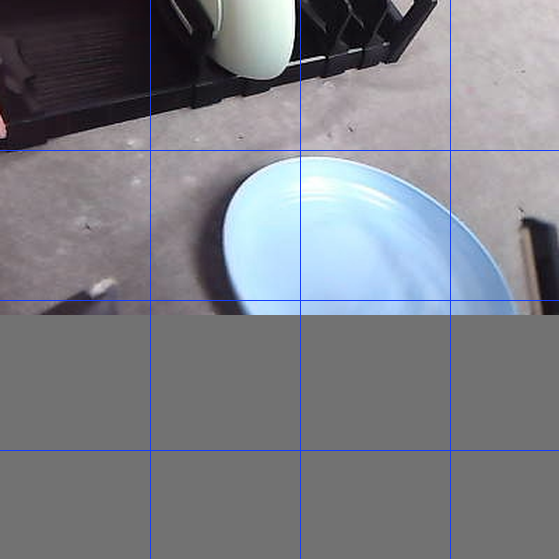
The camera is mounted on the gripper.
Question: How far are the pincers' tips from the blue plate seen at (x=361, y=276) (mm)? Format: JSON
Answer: {"value_mm": 311}

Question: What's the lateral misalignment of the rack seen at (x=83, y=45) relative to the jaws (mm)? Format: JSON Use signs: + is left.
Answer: {"left_mm": 195}

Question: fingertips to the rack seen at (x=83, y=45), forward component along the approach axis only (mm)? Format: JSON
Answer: {"value_mm": 341}

